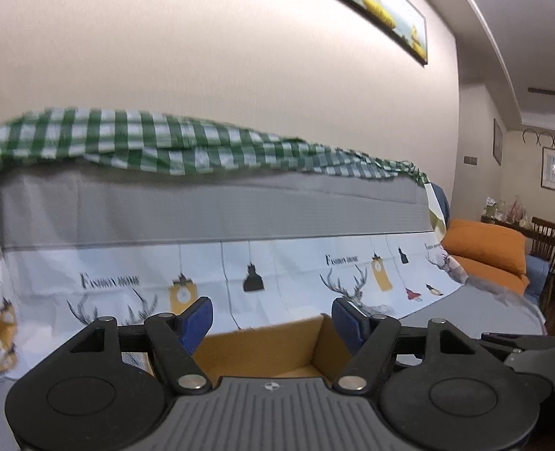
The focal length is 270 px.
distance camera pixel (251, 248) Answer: 632 millimeters.
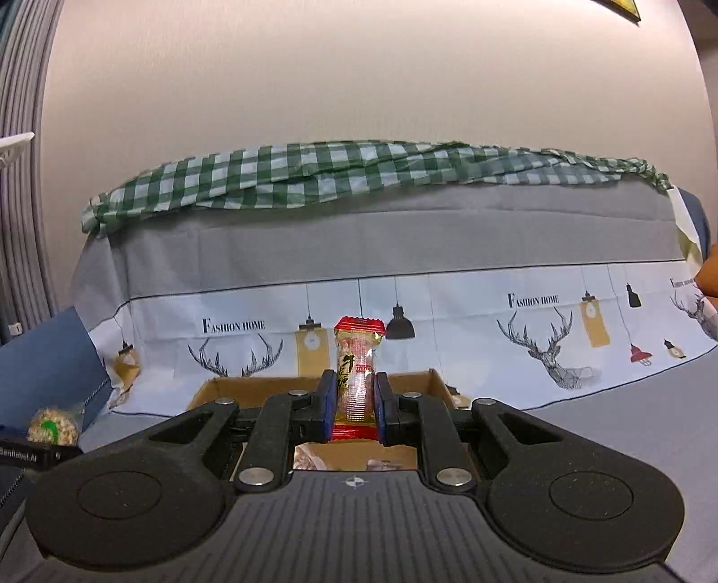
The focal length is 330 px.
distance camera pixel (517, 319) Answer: 618 millimeters.
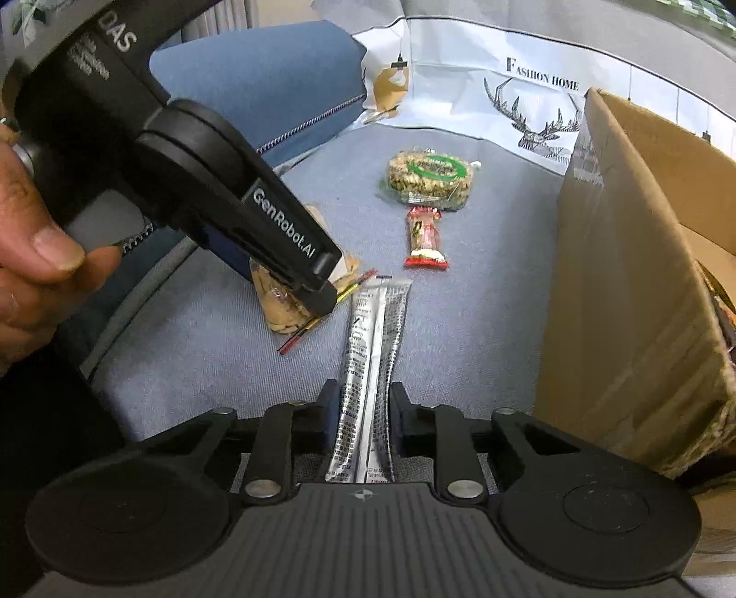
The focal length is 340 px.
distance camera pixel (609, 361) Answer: 90 millimeters.
